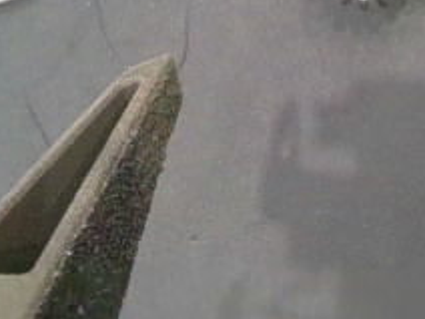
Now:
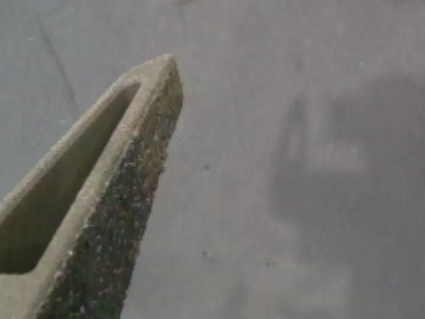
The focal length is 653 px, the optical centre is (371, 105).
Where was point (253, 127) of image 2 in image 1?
[240, 196]
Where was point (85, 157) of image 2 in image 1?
on the gripper
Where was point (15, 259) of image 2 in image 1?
on the gripper
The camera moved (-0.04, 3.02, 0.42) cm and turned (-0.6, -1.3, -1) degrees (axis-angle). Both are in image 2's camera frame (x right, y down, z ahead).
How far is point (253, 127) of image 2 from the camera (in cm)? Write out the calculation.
Match in image 1: (240, 196)
Lens distortion: small
With the camera's turn undone = (240, 196) rotated by (0.6, 1.3, 1) degrees = (254, 187)
Shift in y = 187 - 127 = 60 px
Pixels from centre = 187 - 105 = 82 px
Depth = (focal length * move down - pixels from centre * move ahead) / shift = (653 * 3.02 - 82 * 0.42) / 60 = (1972.06 - 34.44) / 60 = 1937.62 / 60 = 32.3 cm
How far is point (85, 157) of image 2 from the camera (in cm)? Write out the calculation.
Match in image 1: it moves with the camera, so can't triangulate
Estimated depth ~ 9.9 cm
